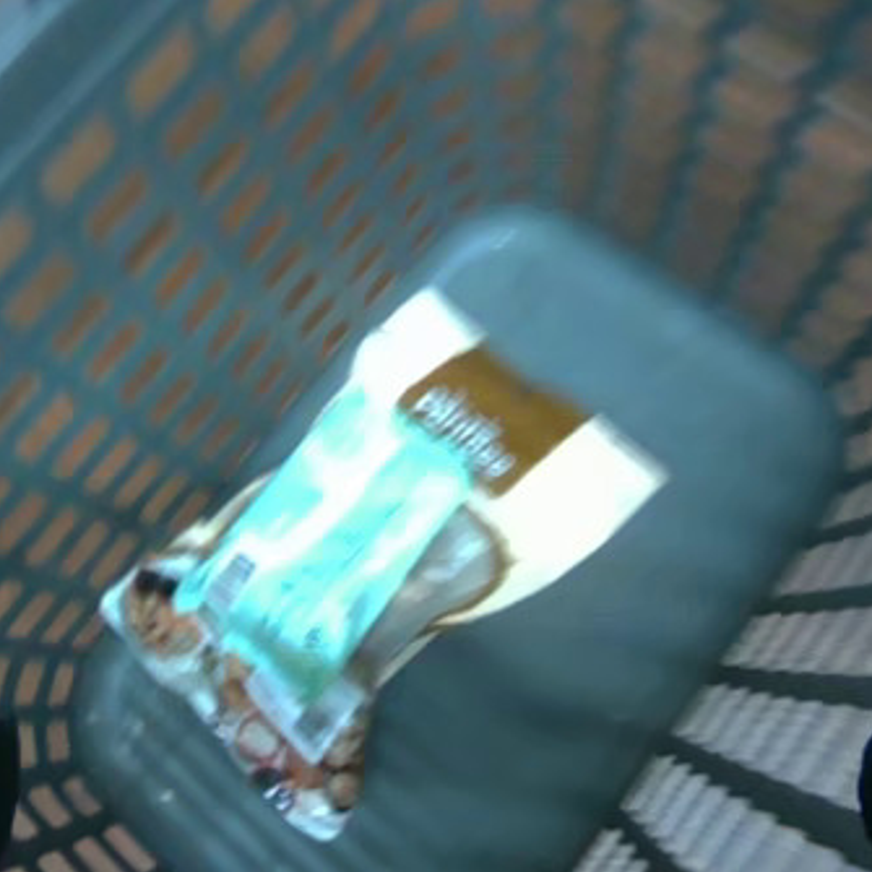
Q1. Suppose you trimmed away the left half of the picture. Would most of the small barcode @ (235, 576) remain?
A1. No

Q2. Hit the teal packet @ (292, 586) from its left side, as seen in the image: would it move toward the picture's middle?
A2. Yes

